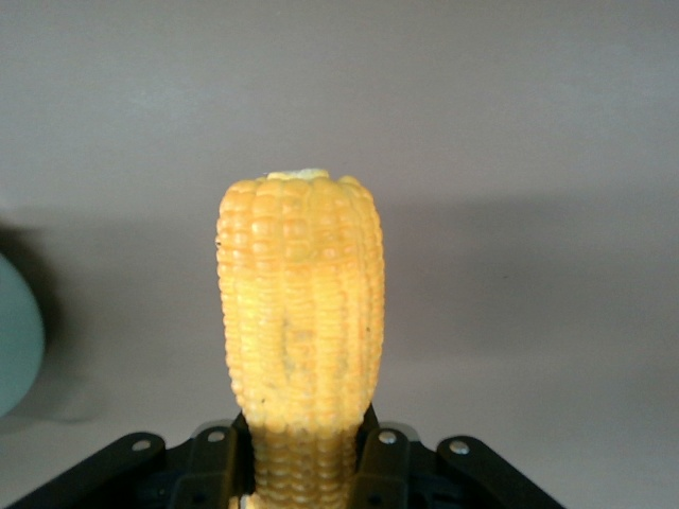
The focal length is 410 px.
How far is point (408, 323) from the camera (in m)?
0.458
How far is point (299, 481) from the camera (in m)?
0.120
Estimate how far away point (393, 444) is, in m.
0.113
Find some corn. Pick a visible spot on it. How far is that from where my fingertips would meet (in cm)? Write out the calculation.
Where the fingertips would meet: at (315, 405), depth ≈ 16.4 cm
Corn: at (300, 262), depth ≈ 10.7 cm
Forward = object depth - fingertip depth = 10.7 - 16.4 = -5.7 cm
Right of the fingertips ≈ 0.0 cm
Down from the fingertips ≈ -5.8 cm
Total distance = √(forward² + right² + down²) = √((-5.7)² + 0.0² + (-5.8)²) = 8.1 cm
